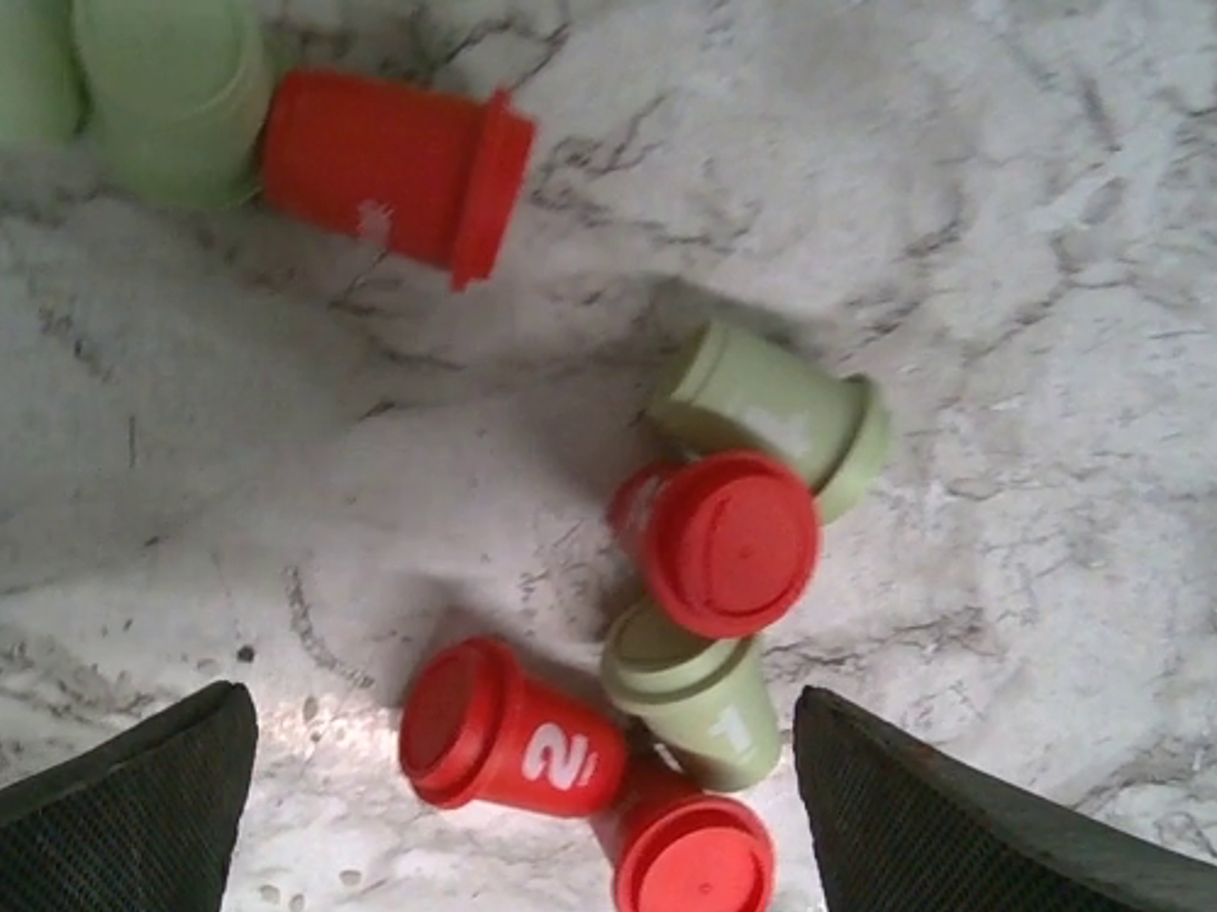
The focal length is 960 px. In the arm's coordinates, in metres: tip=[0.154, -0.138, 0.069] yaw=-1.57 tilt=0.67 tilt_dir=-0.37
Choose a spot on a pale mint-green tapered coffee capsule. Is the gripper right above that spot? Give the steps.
Pale mint-green tapered coffee capsule: at (696, 688)
Going straight down, the gripper lands at: (420, 598)
Offset right in the picture: about 0.050 m
Offset up in the picture: about -0.014 m
Picture right, in the arm's axes = (cos(yaw), sin(yaw)) = (cos(-1.57), sin(-1.57)) = (0.001, -1.000)
Picture up, in the arm's axes = (-sin(yaw), cos(yaw)) = (1.000, 0.001)
Move = offset right * picture right + offset up * picture up = 0.050 * (0.001, -1.000) + (-0.014) * (1.000, 0.001) = (-0.014, -0.050) m
Goal = tip + move = (0.154, -0.138) + (-0.014, -0.050) = (0.140, -0.188) m
Distance to move = sqrt((-0.014)^2 + (-0.050)^2) = 0.052 m
Lined up (within 0.02 m)? 0.052 >= 0.02, so no
